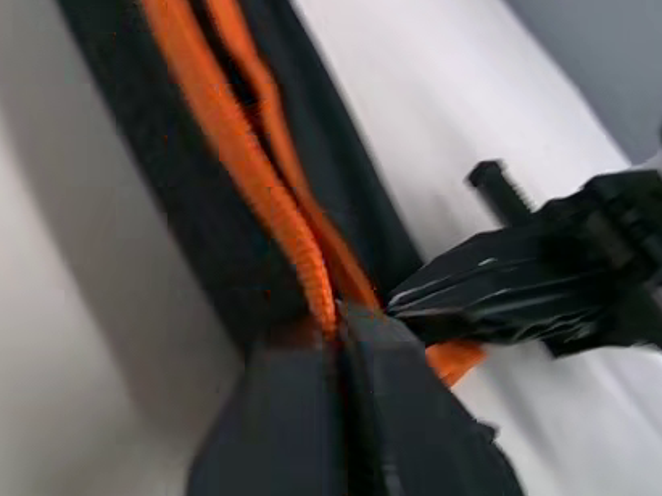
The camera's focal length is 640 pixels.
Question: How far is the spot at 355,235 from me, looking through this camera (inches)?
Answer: 7 in

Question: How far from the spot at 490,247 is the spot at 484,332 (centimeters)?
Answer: 3 cm

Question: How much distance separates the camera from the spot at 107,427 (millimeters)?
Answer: 102 mm

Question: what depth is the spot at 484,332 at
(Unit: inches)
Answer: 7 in

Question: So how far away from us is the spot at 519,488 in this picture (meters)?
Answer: 0.07 m

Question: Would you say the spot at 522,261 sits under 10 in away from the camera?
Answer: Yes

